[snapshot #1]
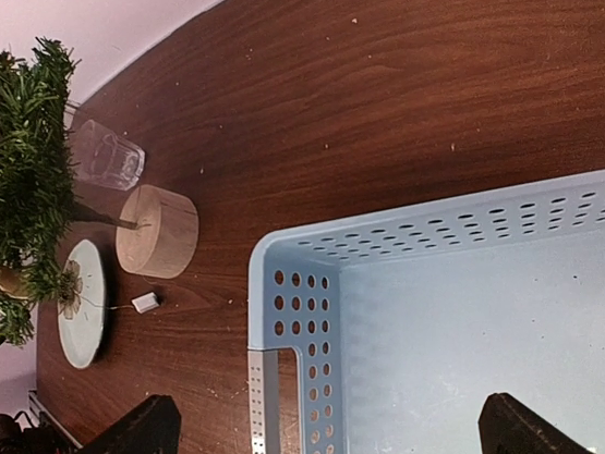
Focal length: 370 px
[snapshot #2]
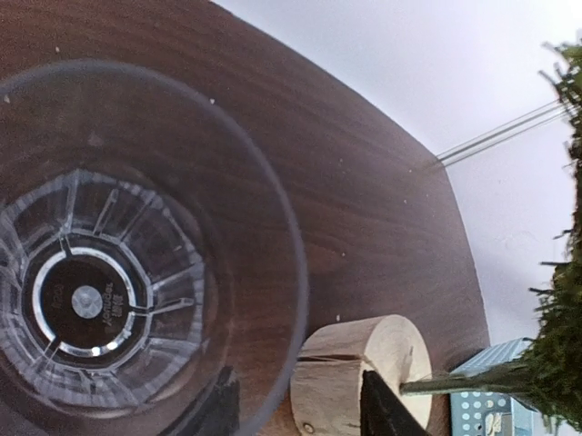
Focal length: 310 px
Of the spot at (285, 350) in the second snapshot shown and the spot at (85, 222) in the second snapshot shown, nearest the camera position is the spot at (85, 222) in the second snapshot shown.
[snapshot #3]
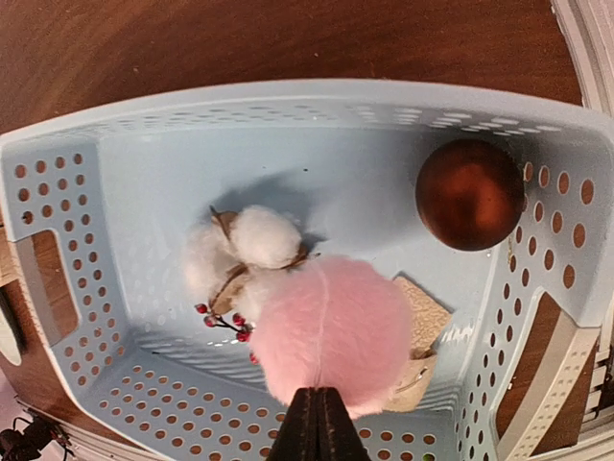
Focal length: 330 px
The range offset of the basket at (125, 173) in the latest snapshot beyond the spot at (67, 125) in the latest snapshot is 0.10 meters.
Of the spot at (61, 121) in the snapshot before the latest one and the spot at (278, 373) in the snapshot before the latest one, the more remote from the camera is the spot at (278, 373) in the snapshot before the latest one.
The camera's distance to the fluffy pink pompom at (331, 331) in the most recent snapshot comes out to 0.09 meters.
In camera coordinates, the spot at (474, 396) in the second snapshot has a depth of 0.28 meters.
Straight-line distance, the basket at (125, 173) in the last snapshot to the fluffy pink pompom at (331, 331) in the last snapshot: 0.19 meters.
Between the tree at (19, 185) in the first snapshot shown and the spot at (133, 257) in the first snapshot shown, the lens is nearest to the tree at (19, 185) in the first snapshot shown.
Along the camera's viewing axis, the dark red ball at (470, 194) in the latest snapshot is 0.11 meters out.
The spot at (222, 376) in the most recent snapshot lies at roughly 0.23 meters from the camera.
